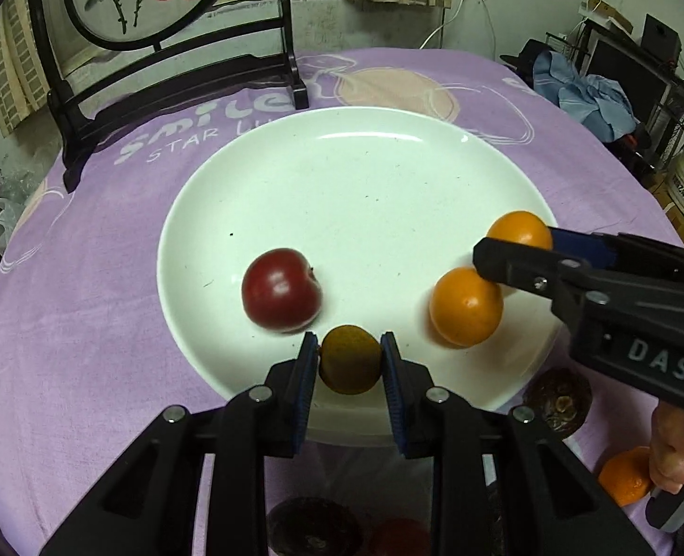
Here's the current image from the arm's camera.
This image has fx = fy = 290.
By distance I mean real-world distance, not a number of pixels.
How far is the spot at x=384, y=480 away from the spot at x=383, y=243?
Roughly 0.136 m
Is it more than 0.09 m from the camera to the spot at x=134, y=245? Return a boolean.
True
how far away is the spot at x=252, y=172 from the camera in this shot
Roughly 0.204 m
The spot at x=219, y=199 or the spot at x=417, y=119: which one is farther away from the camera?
The spot at x=417, y=119
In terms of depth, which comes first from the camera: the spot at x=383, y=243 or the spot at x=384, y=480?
The spot at x=384, y=480
